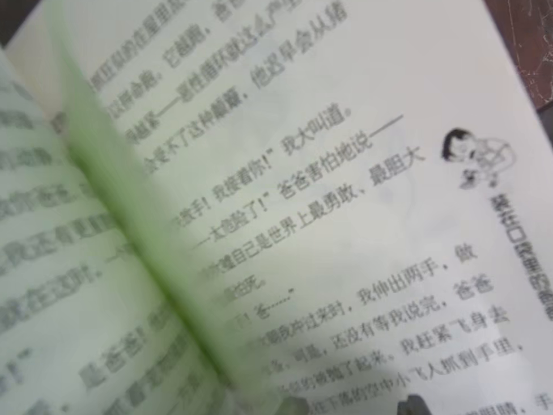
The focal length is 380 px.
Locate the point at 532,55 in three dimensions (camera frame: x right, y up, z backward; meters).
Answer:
(0.191, 0.107, -0.250)

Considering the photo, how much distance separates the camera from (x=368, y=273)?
8.7cm

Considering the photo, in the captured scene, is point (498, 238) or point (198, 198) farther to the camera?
point (198, 198)

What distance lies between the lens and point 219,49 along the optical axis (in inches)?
3.45

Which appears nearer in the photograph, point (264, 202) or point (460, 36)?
point (460, 36)

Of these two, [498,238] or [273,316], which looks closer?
[498,238]

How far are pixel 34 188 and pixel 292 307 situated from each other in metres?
0.07

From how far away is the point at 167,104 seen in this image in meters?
0.10

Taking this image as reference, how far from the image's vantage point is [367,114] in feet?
0.25

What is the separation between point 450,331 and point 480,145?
0.133 feet

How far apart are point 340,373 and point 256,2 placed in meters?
0.09

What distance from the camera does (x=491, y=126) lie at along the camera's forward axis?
6.6cm

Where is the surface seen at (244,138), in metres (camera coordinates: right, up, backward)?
(-0.007, 0.015, -0.091)

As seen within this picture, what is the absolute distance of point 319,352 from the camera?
101 millimetres

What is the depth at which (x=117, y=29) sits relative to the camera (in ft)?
0.33

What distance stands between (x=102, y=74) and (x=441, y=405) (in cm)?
11.5

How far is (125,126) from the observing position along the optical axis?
10.7 centimetres

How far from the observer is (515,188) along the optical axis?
67 millimetres

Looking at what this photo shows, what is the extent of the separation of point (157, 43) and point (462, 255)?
0.08 meters

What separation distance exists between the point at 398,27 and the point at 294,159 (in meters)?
0.03

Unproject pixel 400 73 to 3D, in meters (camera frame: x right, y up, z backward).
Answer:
(0.025, 0.024, -0.071)
